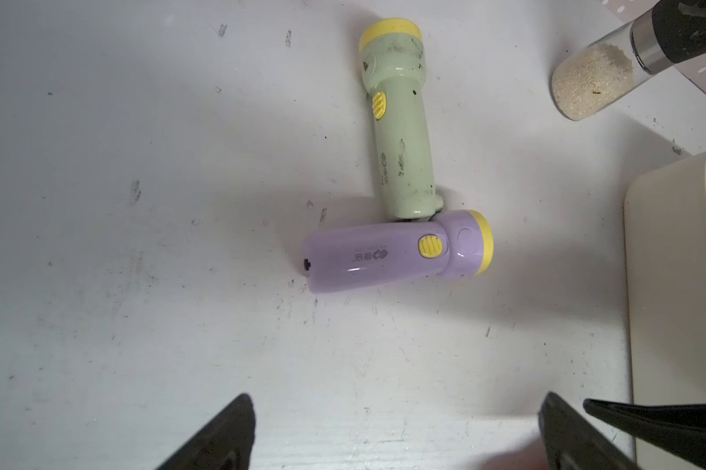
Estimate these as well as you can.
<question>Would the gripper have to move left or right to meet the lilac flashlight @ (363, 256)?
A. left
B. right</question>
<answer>A</answer>
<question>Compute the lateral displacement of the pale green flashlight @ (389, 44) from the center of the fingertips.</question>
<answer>Left by 3 millimetres.</answer>
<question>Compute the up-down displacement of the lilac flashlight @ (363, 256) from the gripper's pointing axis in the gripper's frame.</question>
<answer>Up by 6 millimetres.</answer>
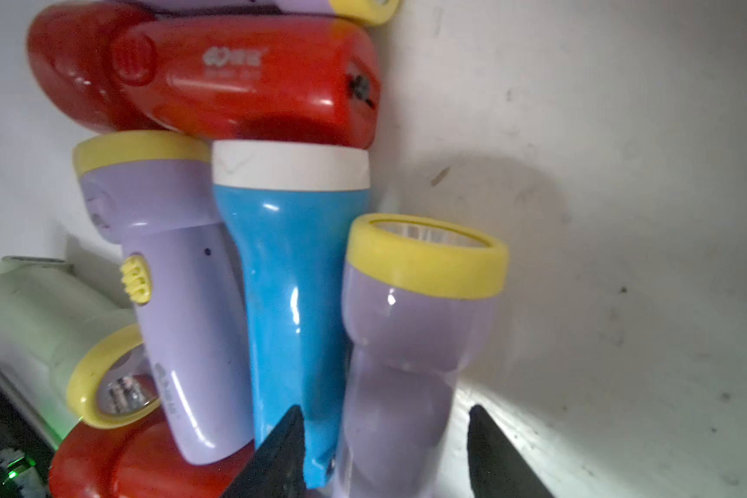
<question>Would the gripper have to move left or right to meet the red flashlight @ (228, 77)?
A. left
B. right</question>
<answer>A</answer>
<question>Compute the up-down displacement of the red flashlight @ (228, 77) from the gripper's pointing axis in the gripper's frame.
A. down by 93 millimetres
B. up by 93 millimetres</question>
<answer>B</answer>
